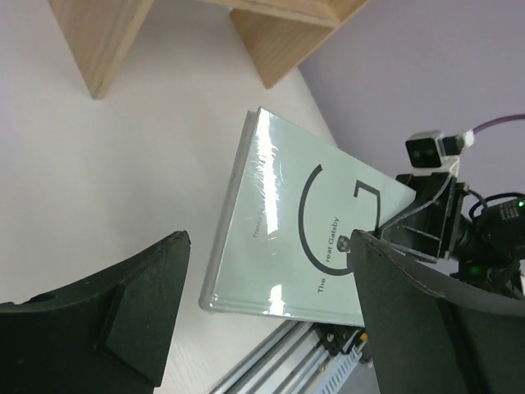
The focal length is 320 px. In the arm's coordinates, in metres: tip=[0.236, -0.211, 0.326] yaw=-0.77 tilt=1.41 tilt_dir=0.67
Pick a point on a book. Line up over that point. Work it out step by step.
Book: at (299, 194)
Where the gripper would land: (99, 315)
Offset right in the image ≈ 0.070 m
Offset up in the image ≈ 0.069 m
Image right, in the arm's axes = (cos(yaw), sin(yaw)) = (cos(-0.77), sin(-0.77)) = (0.718, -0.696)
Image up, in the arm's axes = (-sin(yaw), cos(yaw)) = (0.696, 0.718)
Move = offset right × image right + offset up × image up = 0.070 × (0.718, -0.696) + 0.069 × (0.696, 0.718) = (0.098, 0.001) m
Target = tip + move = (0.236, -0.211) + (0.098, 0.001) = (0.334, -0.210) m
Length of the move = √(0.098² + 0.001²) = 0.098 m
Lined up before moving (within 0.02 m)? 0.098 ≥ 0.02, so no
